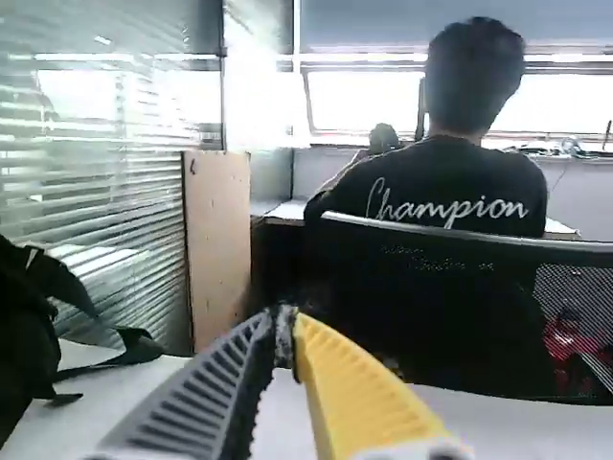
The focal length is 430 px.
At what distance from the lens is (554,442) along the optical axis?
14.63 inches

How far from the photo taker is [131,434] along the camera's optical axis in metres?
0.081

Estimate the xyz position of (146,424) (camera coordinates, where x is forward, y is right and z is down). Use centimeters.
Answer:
(8.4, -3.0, 3.8)

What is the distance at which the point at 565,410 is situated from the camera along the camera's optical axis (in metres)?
0.409

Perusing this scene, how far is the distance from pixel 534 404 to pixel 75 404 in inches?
16.38

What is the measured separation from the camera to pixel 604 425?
39.4cm

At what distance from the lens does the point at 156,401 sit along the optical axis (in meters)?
0.090

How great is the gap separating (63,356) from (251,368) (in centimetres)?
39.8

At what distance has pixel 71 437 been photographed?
33.5cm

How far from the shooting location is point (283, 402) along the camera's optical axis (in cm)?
39.0

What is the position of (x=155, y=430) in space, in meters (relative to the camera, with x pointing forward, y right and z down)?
(0.083, -0.028, 0.039)

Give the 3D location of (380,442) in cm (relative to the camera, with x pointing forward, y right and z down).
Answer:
(8.4, 1.6, 4.2)

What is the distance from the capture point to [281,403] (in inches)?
15.29

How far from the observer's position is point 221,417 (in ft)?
0.291
